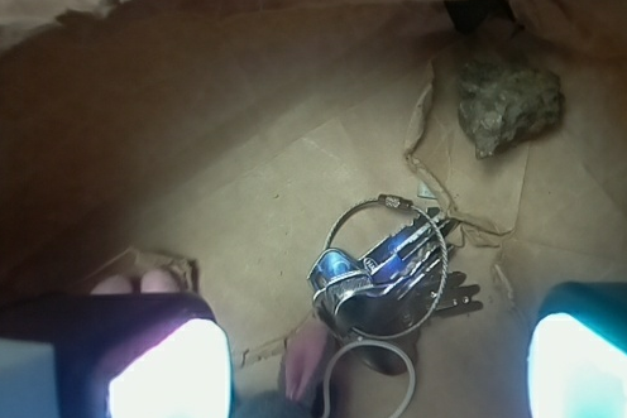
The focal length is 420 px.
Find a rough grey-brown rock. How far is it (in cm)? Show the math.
Position in the image: (510, 102)
Edges: (458, 116), (553, 73)
Apparent size = sqrt((553 - 458)^2 + (116 - 73)^2) = 104 px
Actual size: about 3.4 cm
Distance = focal length * actual size / apparent size = 420 * 3.4 / 104 = 13.7 cm
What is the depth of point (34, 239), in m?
0.148
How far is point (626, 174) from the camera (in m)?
0.146
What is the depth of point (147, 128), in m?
0.150
